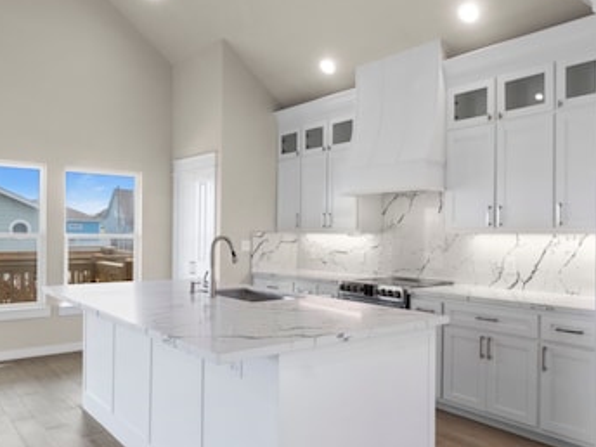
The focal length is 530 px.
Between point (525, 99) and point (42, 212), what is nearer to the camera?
point (525, 99)

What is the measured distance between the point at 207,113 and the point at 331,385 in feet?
14.2

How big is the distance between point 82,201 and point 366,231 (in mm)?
3185

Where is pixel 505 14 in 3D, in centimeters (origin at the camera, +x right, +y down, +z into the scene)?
(152, -153, 395)

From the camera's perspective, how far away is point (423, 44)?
14.8 ft

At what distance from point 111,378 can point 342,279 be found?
2202 millimetres

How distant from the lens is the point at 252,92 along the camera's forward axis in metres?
6.01

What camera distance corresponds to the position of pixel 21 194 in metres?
5.55

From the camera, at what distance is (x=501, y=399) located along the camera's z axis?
358cm

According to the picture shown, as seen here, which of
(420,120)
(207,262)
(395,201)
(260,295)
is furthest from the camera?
(207,262)

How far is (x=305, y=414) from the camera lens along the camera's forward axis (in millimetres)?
2112

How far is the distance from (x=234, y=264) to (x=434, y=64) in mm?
2846

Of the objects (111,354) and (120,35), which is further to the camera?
(120,35)

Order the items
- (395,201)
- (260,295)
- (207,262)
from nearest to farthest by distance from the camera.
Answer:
1. (260,295)
2. (395,201)
3. (207,262)

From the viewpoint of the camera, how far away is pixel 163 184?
21.2 feet

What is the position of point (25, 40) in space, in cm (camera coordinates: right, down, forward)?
(-278, -186, 544)

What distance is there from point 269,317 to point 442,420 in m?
2.06

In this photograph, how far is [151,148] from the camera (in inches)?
250

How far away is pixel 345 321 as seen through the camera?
2.40m

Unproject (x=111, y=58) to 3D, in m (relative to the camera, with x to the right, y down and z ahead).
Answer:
(-2.11, -1.86, 6.03)

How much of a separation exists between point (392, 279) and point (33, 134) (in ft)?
12.9

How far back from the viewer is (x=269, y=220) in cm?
611

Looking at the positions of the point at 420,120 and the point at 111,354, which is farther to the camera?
the point at 420,120
